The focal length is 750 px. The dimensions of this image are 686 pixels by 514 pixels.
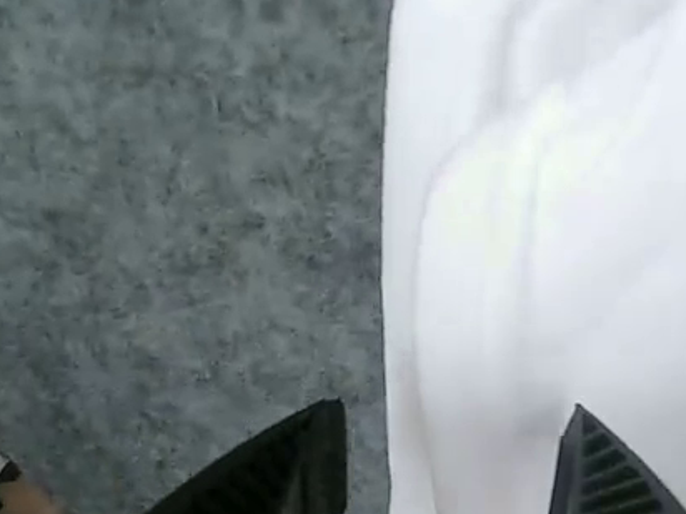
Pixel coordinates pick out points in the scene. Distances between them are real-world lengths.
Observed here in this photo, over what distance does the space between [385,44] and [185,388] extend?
8.3 centimetres

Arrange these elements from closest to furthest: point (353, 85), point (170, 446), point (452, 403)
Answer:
point (353, 85)
point (452, 403)
point (170, 446)

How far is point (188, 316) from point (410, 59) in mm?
67

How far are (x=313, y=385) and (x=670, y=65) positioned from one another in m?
0.087

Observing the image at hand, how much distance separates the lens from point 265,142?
0.426 feet

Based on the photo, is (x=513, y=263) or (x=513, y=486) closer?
(x=513, y=263)

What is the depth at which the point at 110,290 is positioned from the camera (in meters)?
0.150

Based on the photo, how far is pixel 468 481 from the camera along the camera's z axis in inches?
6.04

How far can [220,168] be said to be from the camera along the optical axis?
13.4cm

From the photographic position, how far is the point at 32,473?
0.178 meters

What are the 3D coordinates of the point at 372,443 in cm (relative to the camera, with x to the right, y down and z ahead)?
(0.6, 3.9, 15.6)

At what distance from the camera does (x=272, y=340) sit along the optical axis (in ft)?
0.488

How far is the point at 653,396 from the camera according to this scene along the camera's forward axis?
136 mm

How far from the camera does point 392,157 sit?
12.6cm

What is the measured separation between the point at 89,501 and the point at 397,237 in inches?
4.07

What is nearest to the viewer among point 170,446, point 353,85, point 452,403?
point 353,85

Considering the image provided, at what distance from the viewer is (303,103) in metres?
0.125

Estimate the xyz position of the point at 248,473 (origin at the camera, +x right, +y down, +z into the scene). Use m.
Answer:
(-0.014, 0.032, 0.109)

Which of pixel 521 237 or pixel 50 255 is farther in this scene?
pixel 50 255

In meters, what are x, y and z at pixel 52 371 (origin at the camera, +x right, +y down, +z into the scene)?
(-0.061, 0.024, 0.162)

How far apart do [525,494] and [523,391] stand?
1.04 inches

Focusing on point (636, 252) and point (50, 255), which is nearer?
point (636, 252)
